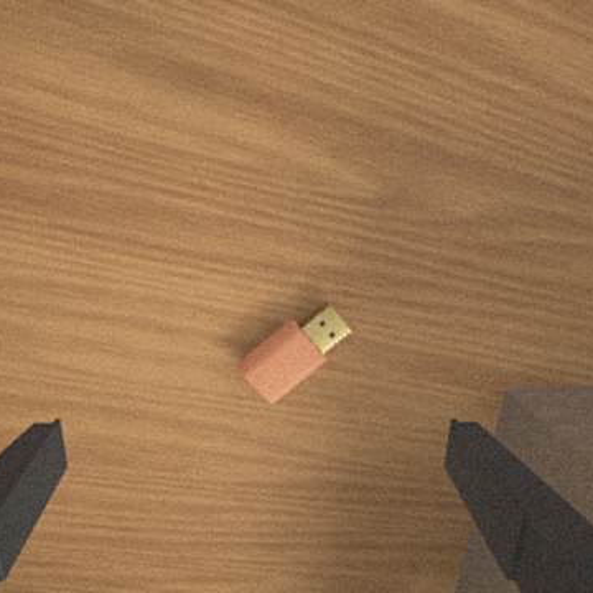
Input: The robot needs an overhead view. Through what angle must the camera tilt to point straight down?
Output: 24 degrees
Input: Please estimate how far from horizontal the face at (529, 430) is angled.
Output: 90 degrees
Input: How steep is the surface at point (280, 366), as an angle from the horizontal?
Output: 0 degrees
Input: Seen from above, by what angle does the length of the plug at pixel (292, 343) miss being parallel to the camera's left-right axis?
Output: 38 degrees
